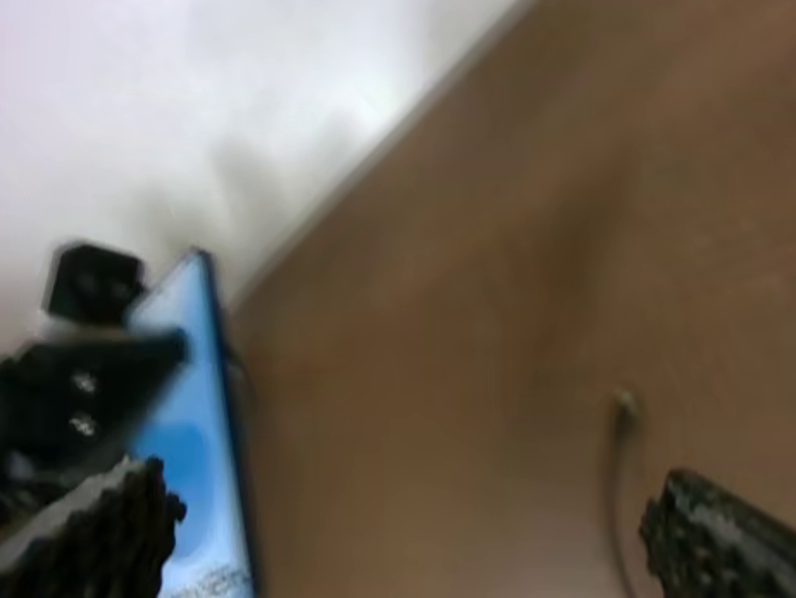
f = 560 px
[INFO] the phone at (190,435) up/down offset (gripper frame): down: 7 centimetres
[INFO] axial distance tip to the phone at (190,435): 10 centimetres
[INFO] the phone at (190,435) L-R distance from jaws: left: 9 centimetres
